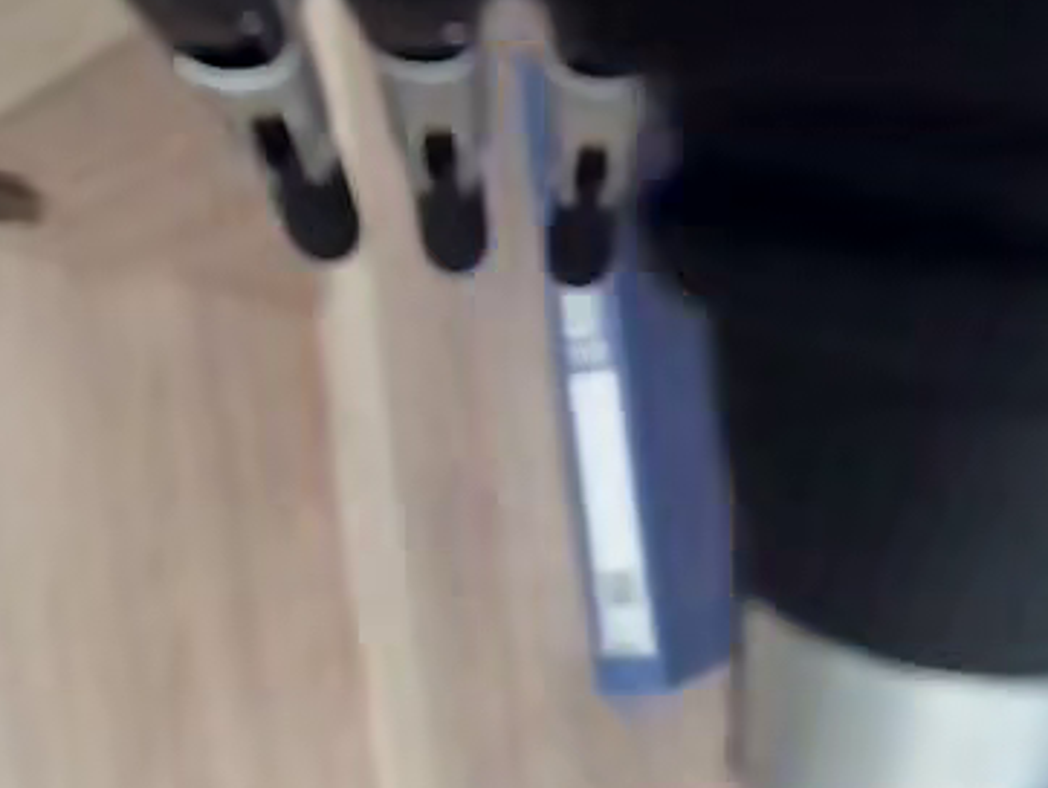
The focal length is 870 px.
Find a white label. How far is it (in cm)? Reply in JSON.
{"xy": [612, 517], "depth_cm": 39.3}
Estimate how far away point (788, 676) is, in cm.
8.8
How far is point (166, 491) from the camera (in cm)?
63.5
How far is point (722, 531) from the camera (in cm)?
45.4
